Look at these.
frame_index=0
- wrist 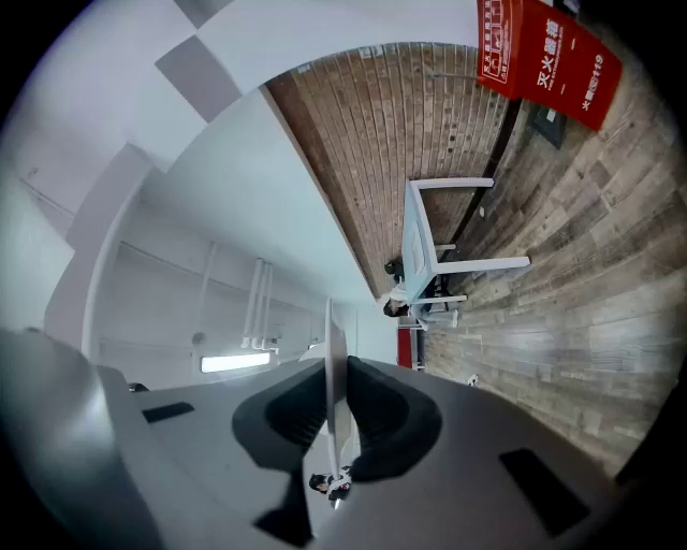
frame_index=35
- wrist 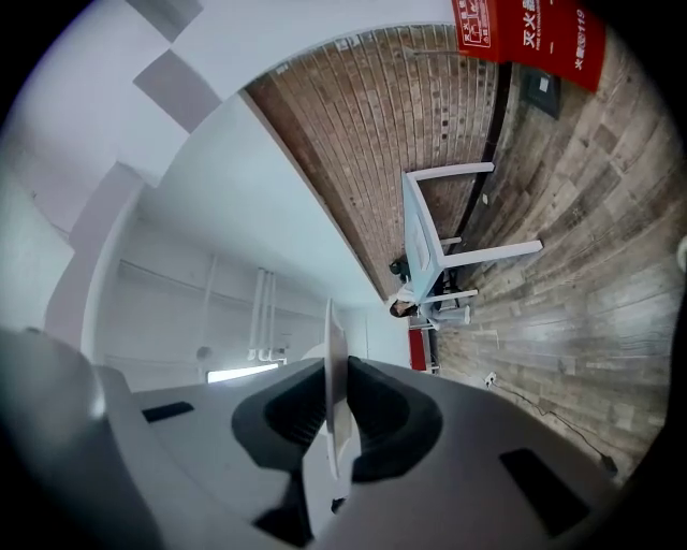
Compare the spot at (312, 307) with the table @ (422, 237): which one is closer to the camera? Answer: The table @ (422, 237).
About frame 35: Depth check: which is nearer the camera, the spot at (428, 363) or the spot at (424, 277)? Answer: The spot at (424, 277) is closer.
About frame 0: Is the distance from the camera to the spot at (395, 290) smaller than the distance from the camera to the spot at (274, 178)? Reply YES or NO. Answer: NO
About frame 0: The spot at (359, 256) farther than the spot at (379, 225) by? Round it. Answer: By about 0.8 m.
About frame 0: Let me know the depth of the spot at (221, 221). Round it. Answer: Approximately 1.5 m.
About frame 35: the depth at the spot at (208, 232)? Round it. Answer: The spot at (208, 232) sits about 1.4 m away.
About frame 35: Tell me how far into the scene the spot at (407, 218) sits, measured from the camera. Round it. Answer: It's about 1.4 m away.
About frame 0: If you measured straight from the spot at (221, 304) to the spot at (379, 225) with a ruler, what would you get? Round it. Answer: About 2.4 m apart.
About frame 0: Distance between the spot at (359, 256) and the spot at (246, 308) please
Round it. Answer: Looks like 2.0 m.
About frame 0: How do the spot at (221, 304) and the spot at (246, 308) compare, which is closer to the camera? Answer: That's the spot at (221, 304).
